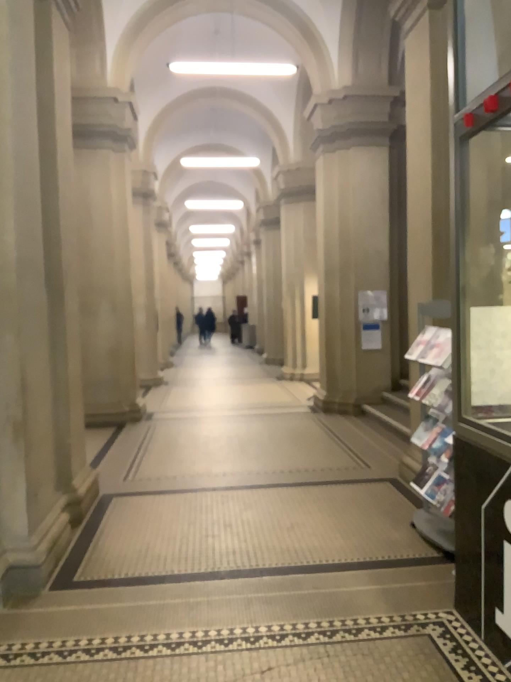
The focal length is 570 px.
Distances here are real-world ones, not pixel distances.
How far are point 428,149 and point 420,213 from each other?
51cm

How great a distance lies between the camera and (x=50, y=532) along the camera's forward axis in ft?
11.7

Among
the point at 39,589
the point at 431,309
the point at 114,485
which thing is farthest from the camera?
the point at 114,485

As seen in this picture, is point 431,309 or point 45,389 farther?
point 431,309

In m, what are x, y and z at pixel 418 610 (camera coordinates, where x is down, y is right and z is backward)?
(1.42, 0.84, -2.95)

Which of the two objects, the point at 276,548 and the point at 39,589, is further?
the point at 276,548

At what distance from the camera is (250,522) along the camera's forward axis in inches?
164

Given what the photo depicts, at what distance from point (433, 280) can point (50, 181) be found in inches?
120

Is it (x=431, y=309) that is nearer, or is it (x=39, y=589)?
(x=39, y=589)

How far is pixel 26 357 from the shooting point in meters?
3.39

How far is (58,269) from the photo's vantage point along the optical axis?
14.0 feet

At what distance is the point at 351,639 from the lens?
271 cm

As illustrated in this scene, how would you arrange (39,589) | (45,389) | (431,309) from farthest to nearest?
(431,309) > (45,389) > (39,589)

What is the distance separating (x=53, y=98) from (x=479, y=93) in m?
3.06

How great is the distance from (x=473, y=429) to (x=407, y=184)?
2799 mm

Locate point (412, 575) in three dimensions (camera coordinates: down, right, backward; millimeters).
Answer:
(1397, 914, -3318)

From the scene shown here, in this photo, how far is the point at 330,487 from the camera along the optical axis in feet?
16.0

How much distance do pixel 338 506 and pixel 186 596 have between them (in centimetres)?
165

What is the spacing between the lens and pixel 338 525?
161 inches

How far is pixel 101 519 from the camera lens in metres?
4.28

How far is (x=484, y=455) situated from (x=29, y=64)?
3705mm

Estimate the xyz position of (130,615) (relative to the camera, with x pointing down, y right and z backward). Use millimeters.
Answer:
(1462, -644, -2979)

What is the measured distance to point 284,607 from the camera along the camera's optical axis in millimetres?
3010
